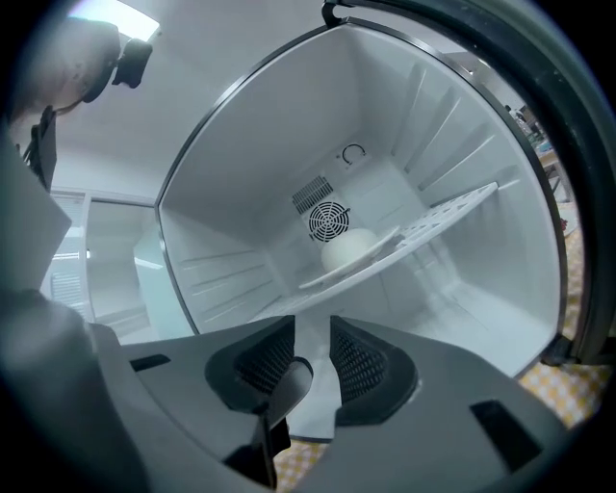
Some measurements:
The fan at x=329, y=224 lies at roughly 0.28 m from the camera.
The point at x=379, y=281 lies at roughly 0.26 m from the camera.
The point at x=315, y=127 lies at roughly 0.20 m from the camera.
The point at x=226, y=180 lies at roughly 0.21 m from the camera.
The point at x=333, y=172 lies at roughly 0.28 m from the camera.
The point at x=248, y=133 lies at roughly 0.16 m from the camera.
